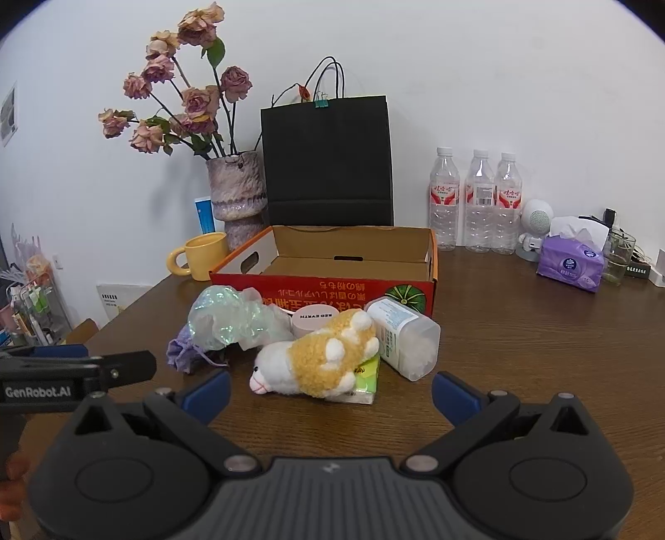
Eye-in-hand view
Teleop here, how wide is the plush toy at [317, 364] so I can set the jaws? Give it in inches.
2.3
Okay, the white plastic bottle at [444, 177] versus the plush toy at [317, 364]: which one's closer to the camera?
plush toy
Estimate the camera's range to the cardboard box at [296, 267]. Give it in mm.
616
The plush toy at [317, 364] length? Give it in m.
0.137
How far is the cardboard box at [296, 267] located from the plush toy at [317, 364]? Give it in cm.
38.1
